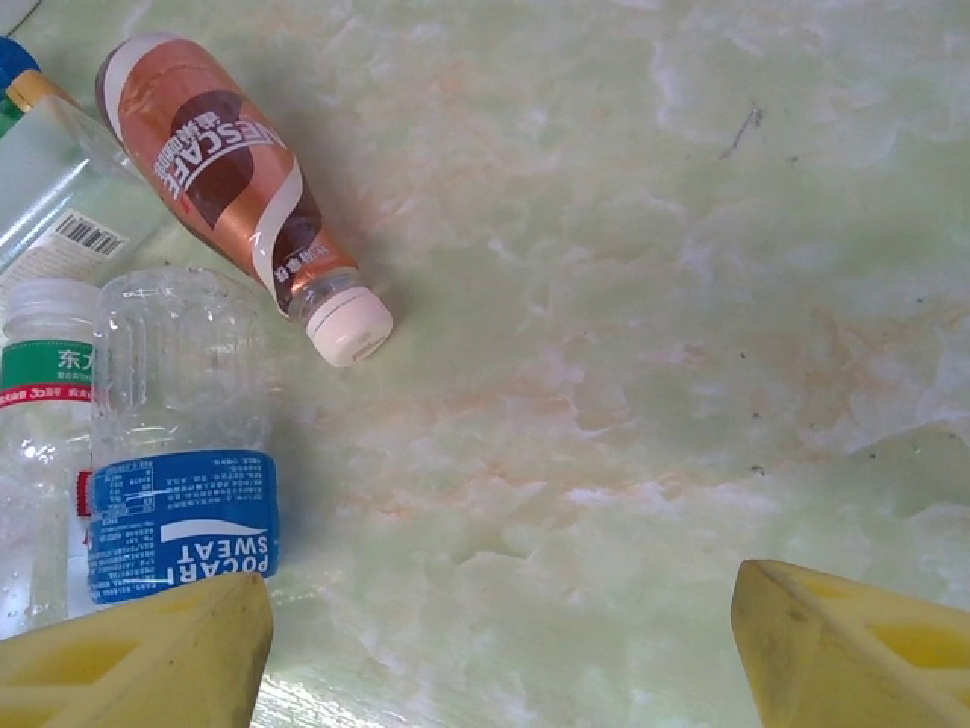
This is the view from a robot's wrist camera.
**Question:** What's the end-to-end length of the orange-brown labelled bottle (centimeters)? Use a full sentence.
**Answer:** Taking its longest dimension, the orange-brown labelled bottle measures about 16.5 cm.

**Question:** Measure the width of the orange-brown labelled bottle from the image. [centimeters] Use a full sentence.
**Answer:** From the image, the width of the orange-brown labelled bottle is estimated at 5.2 cm.

**Question:** Please tell me the depth of the red label at column 32, row 393 as seen from the camera. [centimeters] Use a full sentence.
**Answer:** From the viewpoint of this photo, the red label at column 32, row 393 is 23.8 cm away.

